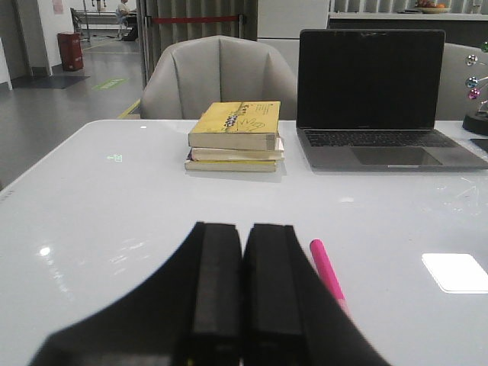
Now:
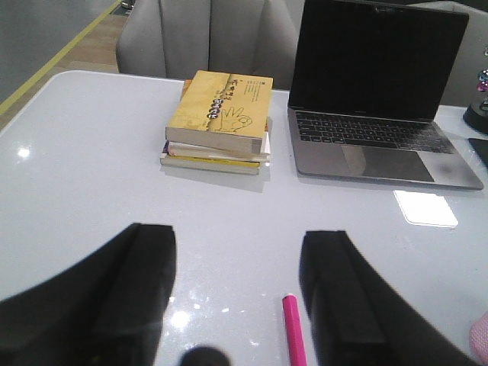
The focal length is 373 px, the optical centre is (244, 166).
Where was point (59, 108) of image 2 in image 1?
[92, 142]
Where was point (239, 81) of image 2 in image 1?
[250, 105]
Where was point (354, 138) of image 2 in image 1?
[361, 142]
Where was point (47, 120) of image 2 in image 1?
[82, 150]
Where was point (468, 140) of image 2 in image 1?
[470, 140]
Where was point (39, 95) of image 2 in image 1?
[74, 135]
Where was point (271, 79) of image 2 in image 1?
[278, 102]
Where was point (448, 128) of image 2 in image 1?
[450, 134]
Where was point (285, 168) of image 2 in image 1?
[300, 166]
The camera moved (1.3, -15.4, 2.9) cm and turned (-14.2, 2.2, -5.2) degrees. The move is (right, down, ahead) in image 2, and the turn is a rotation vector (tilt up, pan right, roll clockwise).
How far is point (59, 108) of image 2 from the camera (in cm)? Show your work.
Match in image 1: (92, 142)
Lens distortion: small
Corrected for the turn = (92, 142) rotated by (14.2, -2.2, 5.2) degrees = (74, 29)
Disparity in y = 29 - 108 = -79 px
Pixels from centre = 29 - 166 = -137 px
Depth = (focal length * move down - pixels from centre * move ahead) / disparity = (373 * (-15.4) - (-137) * 2.9) / (-79) = (-5744.2 - (-397.3)) / (-79) = -5346.9 / (-79) = 67.7 cm
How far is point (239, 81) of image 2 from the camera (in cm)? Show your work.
Match in image 1: (250, 105)
Lens distortion: small
Corrected for the turn = (250, 105) rotated by (14.2, -2.2, 5.2) degrees = (246, 4)
Disparity in y = 4 - 81 = -77 px
Pixels from centre = 4 - 166 = -162 px
Depth = (focal length * move down - pixels from centre * move ahead) / disparity = (373 * (-15.4) - (-162) * 2.9) / (-77) = (-5744.2 - (-469.8)) / (-77) = -5274.4 / (-77) = 68.5 cm
